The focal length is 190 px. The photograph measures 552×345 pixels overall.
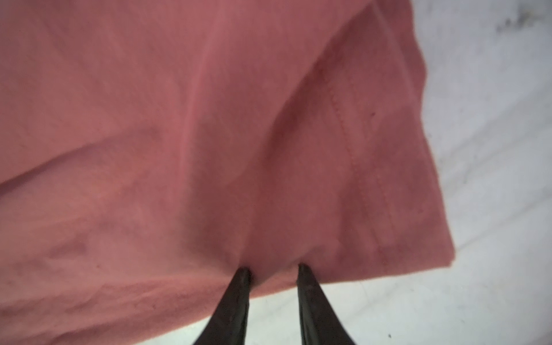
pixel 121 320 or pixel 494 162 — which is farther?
pixel 121 320

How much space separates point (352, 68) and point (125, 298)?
15.4cm

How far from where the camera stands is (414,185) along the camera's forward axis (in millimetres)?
80

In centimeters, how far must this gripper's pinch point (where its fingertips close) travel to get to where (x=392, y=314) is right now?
7.0

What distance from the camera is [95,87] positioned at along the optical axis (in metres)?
0.072

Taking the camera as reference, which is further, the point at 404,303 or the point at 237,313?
the point at 404,303

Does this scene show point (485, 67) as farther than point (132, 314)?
No

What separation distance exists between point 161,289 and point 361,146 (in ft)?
0.401

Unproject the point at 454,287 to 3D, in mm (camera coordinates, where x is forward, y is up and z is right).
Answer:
(97, -57, 91)

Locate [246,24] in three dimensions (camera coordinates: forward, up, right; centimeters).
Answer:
(6.1, 4.2, -0.9)

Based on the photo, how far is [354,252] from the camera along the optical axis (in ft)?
0.294

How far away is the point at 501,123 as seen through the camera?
73 mm

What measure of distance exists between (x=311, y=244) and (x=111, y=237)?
96 millimetres

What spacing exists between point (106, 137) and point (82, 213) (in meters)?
0.041

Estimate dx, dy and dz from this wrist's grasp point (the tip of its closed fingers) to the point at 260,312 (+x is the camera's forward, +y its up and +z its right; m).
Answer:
(0.014, -0.025, -0.006)

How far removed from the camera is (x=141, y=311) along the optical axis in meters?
0.109

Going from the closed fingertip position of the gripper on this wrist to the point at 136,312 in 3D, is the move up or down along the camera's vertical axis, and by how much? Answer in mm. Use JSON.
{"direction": "down", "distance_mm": 27}

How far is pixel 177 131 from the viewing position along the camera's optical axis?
76 mm

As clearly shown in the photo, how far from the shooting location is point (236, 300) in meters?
0.072

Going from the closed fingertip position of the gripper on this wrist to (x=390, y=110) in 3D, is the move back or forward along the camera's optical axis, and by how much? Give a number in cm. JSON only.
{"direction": "back", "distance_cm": 2.2}

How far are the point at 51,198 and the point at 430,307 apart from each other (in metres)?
0.191

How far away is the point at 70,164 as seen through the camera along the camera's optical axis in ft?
0.267

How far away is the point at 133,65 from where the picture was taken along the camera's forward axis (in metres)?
0.070

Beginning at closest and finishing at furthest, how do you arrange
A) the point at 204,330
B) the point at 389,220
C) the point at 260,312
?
the point at 204,330, the point at 389,220, the point at 260,312

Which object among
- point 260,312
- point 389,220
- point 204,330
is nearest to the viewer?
point 204,330

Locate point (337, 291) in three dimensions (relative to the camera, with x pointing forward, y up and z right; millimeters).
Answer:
(101, -61, 33)
